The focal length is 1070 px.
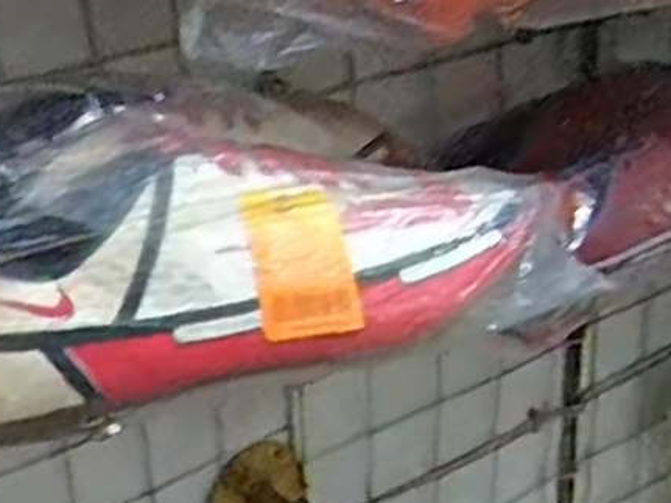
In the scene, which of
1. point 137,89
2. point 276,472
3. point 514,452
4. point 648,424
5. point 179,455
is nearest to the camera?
point 137,89

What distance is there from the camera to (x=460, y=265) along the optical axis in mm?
421

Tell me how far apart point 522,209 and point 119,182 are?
180mm

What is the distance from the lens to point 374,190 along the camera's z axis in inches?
16.60

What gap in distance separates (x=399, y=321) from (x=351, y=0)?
124 mm

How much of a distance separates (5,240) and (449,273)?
0.573 ft

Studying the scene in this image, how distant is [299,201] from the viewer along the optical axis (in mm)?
394

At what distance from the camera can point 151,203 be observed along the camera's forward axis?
1.167 feet

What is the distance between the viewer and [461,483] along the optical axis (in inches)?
31.03

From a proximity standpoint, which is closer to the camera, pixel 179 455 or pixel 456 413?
pixel 179 455

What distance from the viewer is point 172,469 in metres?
0.621

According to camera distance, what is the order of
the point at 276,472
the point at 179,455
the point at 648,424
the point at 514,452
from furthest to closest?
the point at 648,424
the point at 514,452
the point at 276,472
the point at 179,455

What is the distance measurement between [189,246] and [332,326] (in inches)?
2.47

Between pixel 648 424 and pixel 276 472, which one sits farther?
pixel 648 424

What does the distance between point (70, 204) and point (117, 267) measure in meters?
0.029

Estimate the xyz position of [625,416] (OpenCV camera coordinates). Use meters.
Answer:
(0.227, 0.130, 0.883)

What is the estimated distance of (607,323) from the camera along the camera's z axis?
826 mm

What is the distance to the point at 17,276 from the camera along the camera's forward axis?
0.335 m

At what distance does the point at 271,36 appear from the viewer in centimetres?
42.8

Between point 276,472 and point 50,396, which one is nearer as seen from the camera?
point 50,396

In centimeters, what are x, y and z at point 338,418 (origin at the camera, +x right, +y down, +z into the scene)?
(0.1, 10.3, 67.3)

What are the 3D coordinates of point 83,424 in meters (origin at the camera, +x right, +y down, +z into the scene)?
(-0.086, 0.059, 0.360)

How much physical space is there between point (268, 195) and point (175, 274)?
0.171 feet
